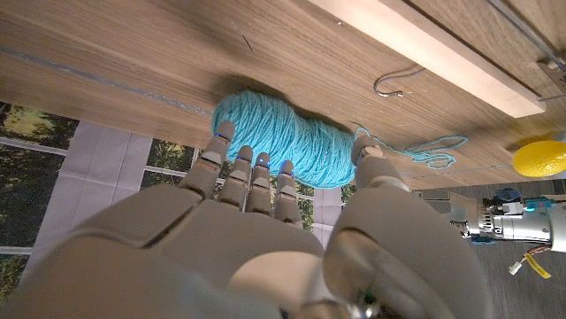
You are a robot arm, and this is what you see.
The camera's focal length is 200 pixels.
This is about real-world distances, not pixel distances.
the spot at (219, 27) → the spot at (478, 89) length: 29.5 cm
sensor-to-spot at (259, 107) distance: 25.9 cm
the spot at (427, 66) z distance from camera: 20.3 cm
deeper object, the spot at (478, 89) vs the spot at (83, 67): the spot at (83, 67)
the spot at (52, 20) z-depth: 21.2 cm
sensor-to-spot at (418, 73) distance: 23.5 cm
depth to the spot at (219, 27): 20.2 cm
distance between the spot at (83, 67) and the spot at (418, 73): 45.4 cm
